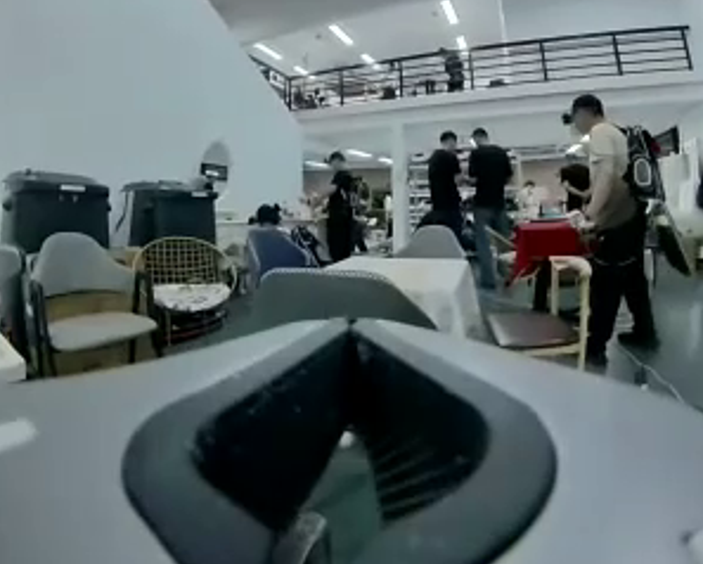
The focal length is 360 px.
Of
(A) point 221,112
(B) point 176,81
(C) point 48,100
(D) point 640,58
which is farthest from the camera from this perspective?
(D) point 640,58

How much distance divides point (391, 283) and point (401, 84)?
19.325ft

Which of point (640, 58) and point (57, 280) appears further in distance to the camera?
point (640, 58)

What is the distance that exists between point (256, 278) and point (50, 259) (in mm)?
909

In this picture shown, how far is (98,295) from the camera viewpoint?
1.524 m

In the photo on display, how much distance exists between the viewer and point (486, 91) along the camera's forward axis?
15.950 feet

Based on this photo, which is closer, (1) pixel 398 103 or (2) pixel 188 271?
(2) pixel 188 271

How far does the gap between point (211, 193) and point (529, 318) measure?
6.996 feet

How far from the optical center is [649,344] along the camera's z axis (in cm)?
201.9

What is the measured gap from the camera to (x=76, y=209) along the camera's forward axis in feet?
5.239

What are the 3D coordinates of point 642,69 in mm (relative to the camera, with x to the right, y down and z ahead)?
(4737, -2915, 3972)

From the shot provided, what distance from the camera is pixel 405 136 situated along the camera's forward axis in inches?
226.37

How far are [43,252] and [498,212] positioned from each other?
369.0 cm

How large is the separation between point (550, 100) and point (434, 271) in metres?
4.851

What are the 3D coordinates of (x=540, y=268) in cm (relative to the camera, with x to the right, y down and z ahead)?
(133.8, -2.7, 242.8)

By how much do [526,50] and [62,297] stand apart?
668.5cm

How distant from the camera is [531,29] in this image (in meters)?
4.673

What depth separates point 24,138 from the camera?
5.064 feet

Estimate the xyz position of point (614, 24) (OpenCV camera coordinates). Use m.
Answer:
(4.487, -3.810, 3.966)

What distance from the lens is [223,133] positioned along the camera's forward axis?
3.262m

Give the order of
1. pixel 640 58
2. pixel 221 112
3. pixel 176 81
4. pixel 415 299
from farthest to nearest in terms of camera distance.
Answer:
pixel 640 58
pixel 221 112
pixel 176 81
pixel 415 299

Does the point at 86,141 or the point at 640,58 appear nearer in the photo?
the point at 86,141

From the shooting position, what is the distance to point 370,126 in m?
5.775
